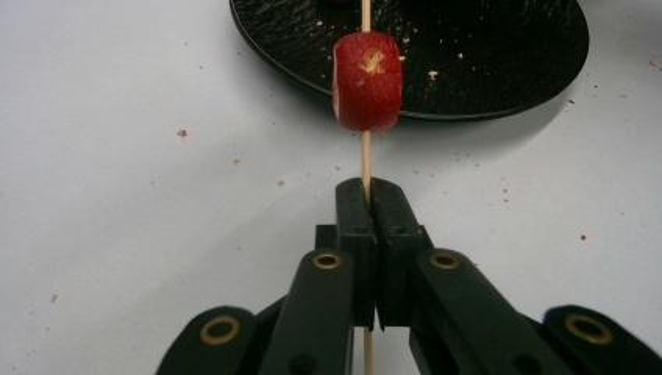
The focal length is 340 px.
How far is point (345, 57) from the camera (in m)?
0.082
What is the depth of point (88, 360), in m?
0.113
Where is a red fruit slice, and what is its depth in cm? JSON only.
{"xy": [366, 53], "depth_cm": 8.1}
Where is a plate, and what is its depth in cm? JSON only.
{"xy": [492, 52], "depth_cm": 19.3}
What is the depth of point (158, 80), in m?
0.182
